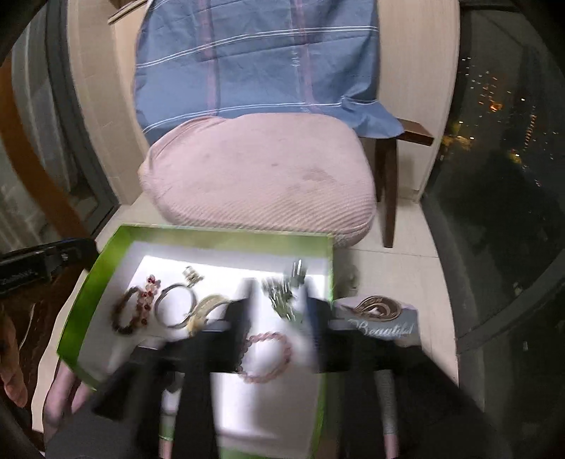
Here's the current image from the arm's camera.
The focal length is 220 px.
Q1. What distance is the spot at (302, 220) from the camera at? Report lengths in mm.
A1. About 227mm.

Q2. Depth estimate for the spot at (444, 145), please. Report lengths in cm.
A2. Around 71.2cm.

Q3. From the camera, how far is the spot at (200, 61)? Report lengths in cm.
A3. Estimated at 59.4cm.

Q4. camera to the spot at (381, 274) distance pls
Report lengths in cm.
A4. 72.5cm.

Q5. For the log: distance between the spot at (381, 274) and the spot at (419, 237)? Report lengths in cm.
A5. My estimate is 30.9cm.

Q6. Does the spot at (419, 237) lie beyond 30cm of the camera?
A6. Yes

